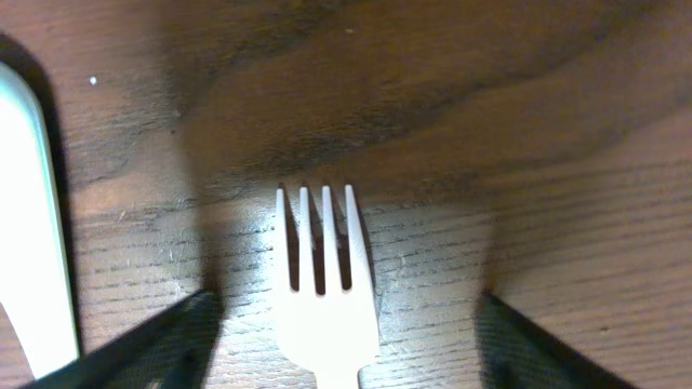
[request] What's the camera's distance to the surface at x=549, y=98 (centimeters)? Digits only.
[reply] 7.1
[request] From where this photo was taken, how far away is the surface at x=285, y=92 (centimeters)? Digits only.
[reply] 7.2
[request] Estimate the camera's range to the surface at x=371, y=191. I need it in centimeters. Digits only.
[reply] 8.1
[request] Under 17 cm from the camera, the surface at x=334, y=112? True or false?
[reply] true
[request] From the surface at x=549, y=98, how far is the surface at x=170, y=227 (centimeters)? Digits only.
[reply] 9.0
